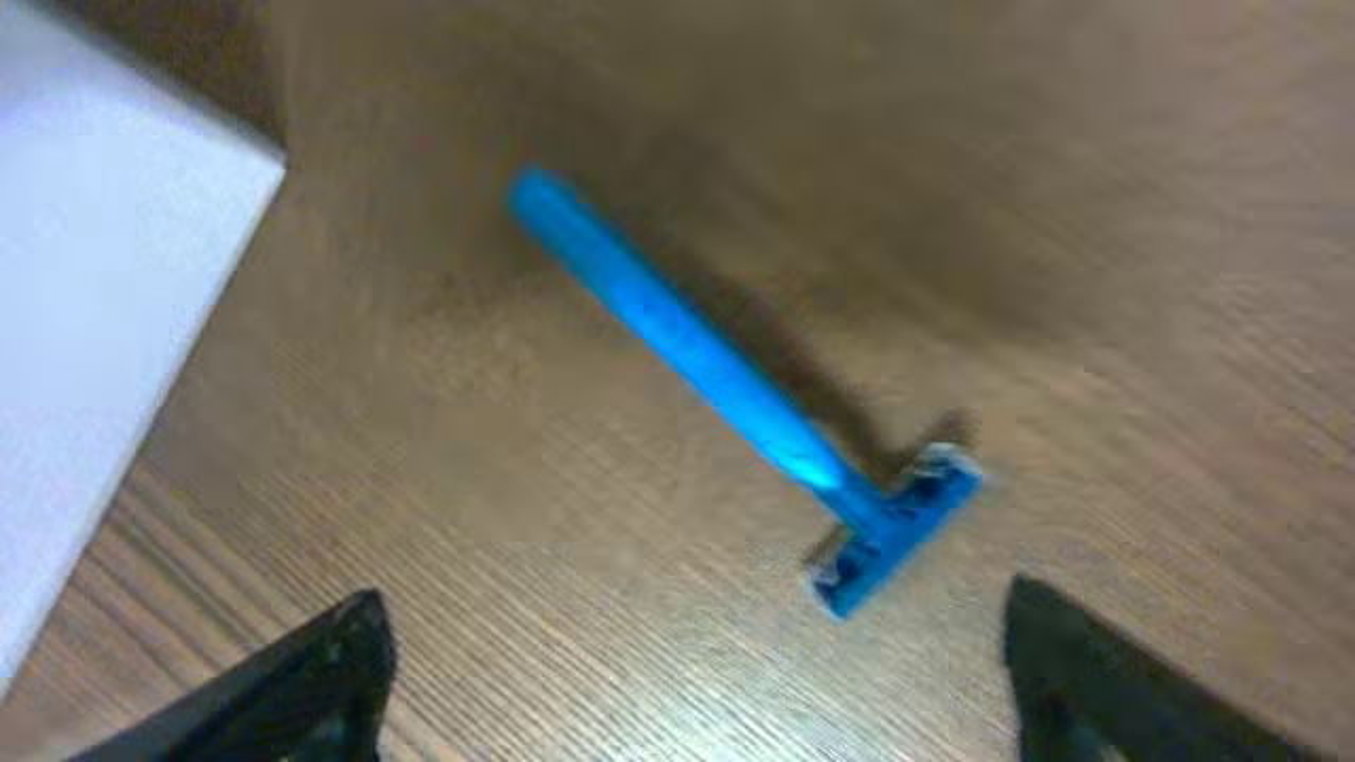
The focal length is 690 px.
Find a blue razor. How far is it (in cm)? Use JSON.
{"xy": [892, 521], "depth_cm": 13.8}
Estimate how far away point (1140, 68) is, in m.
0.140
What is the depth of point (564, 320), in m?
0.155
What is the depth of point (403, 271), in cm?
15.9
